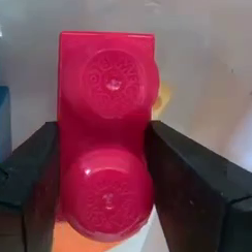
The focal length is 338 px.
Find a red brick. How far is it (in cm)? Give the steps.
Pixel: (104, 126)
Edges: (105, 241), (109, 32)
Apparent size = sqrt((109 - 105)**2 + (241 - 32)**2) = 209 px
Physical size ~ 5.8 cm
Distance = focal length * physical size / apparent size = 338 * 5.8 / 209 = 9.4 cm
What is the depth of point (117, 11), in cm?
14.5
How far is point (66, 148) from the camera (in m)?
0.099
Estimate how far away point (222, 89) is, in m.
0.160
